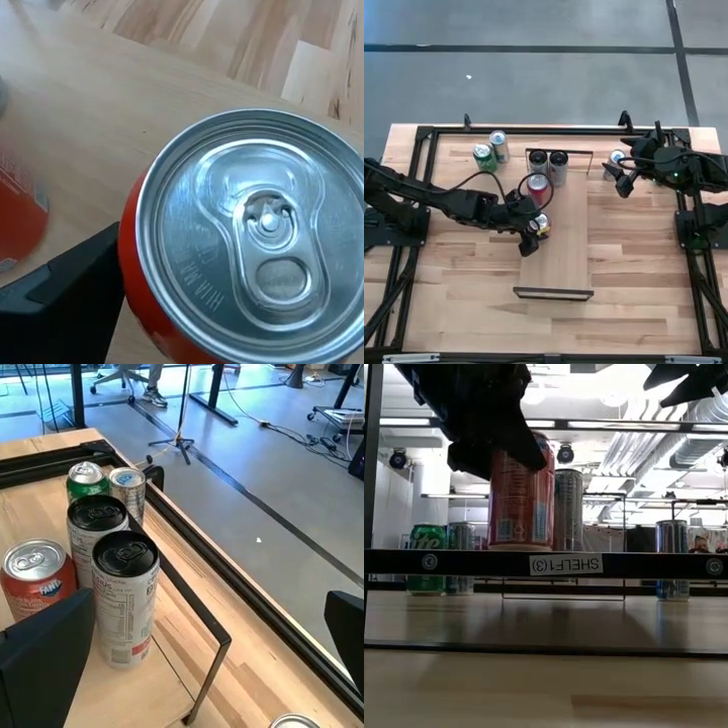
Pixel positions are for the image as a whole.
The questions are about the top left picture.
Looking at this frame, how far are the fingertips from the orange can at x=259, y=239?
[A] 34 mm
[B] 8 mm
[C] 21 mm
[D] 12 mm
[A]
